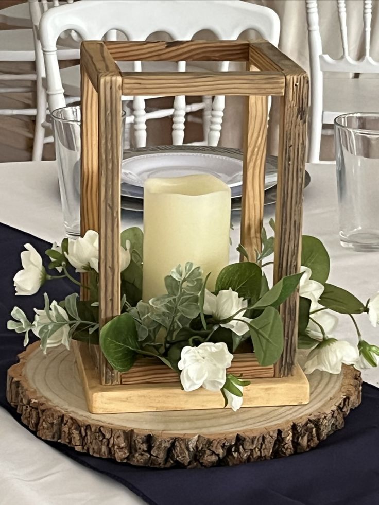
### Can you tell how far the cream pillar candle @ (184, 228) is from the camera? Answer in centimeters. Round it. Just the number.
100

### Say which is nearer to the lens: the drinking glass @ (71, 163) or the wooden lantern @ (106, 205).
wooden lantern

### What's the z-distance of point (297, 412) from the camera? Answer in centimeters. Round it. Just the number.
101

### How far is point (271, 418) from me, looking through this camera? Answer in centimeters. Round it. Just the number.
100

